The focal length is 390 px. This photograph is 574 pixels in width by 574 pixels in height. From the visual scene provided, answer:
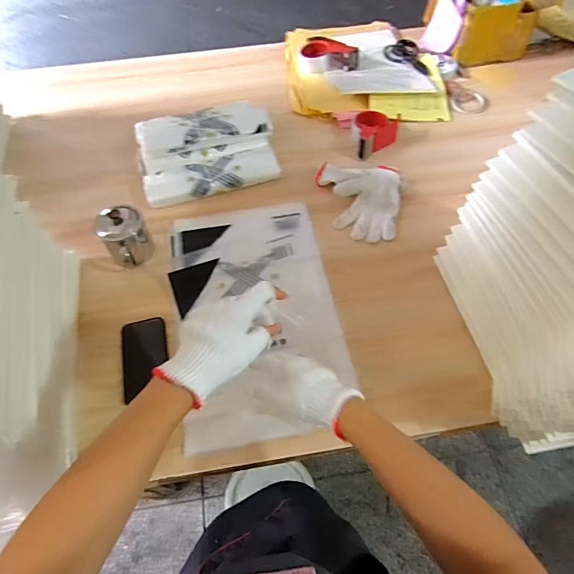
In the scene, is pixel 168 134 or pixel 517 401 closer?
pixel 517 401

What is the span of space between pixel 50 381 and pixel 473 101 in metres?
1.183

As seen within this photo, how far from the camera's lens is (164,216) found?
84.4cm

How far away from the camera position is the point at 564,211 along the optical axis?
1.448 feet

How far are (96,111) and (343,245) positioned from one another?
2.746 feet

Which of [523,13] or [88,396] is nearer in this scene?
[88,396]

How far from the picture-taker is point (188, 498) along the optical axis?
1315 mm

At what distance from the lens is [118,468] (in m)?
0.338

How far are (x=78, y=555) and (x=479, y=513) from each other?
0.343 metres

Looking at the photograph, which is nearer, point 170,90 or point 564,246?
point 564,246

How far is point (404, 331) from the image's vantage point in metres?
0.691

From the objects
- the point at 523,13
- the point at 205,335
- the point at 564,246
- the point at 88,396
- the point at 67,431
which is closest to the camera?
the point at 205,335

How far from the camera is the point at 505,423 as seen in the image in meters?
0.596

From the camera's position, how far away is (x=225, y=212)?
0.858 m

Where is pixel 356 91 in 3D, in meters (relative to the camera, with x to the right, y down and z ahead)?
(0.186, -0.522, 1.034)

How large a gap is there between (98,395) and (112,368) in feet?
0.178

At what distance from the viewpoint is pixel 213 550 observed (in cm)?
60.5

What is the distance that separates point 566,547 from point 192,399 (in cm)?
150.2

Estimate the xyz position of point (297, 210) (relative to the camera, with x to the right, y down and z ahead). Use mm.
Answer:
(24, -168, 843)

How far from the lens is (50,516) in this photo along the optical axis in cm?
31.6

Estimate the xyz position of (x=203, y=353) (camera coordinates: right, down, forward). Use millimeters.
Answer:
(-84, 67, 390)

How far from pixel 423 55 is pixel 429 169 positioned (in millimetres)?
461

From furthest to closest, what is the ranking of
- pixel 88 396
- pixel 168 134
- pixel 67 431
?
pixel 168 134, pixel 88 396, pixel 67 431
